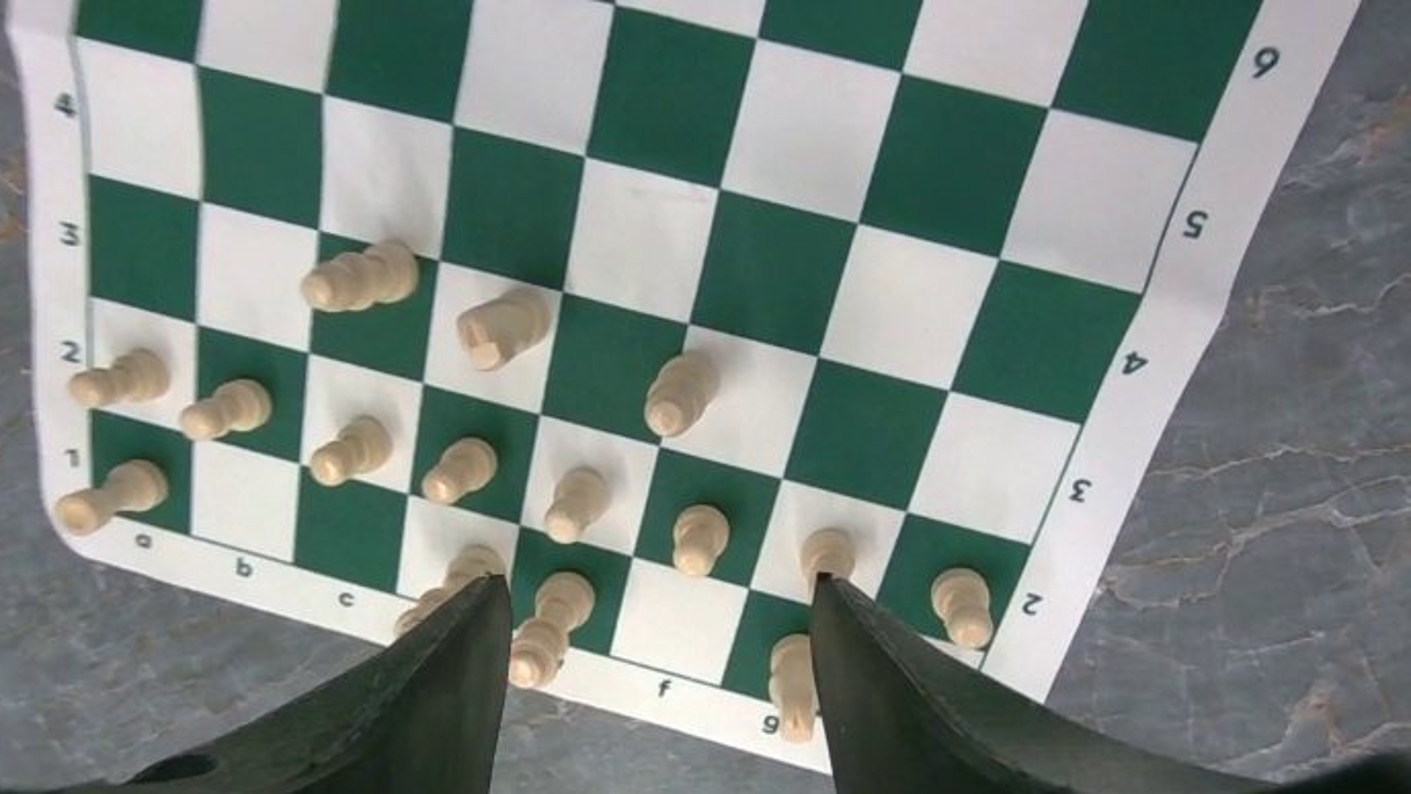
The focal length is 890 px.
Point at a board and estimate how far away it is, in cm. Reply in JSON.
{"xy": [907, 204], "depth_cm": 22.6}
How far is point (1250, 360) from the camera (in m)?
0.228
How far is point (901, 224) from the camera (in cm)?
22.8
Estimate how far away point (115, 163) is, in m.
0.256
